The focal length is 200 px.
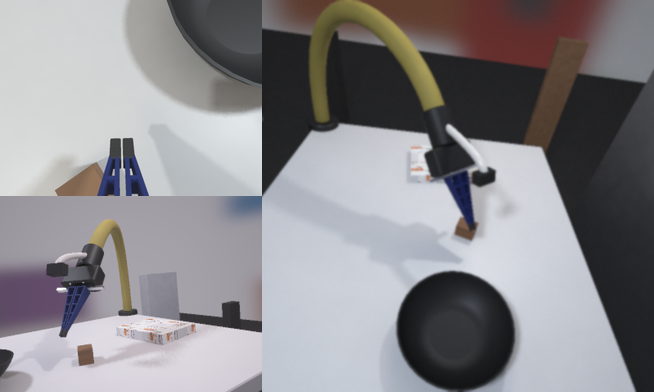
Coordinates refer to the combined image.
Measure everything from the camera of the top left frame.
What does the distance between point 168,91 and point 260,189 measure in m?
0.116

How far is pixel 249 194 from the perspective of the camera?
0.174m

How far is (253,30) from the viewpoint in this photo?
0.211 m

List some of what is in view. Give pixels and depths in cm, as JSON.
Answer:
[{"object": "bowl", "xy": [243, 39], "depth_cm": 20.8}]

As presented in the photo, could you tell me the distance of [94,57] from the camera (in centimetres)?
19.9

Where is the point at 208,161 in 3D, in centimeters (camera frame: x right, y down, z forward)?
(6.9, 5.7, 18.0)

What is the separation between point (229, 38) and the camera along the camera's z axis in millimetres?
208

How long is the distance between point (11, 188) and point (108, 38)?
0.165 metres

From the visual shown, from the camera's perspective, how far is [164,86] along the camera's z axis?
0.195 m

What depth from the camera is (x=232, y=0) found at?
0.219 m

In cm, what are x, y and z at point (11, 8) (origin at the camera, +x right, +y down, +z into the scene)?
(-12.8, -9.6, 20.8)

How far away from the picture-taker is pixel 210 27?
0.688ft

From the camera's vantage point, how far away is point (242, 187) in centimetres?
17.6

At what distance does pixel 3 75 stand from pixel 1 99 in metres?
0.024

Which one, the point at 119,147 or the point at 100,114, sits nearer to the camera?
the point at 119,147

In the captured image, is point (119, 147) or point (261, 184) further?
point (261, 184)

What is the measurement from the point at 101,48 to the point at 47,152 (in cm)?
11.2
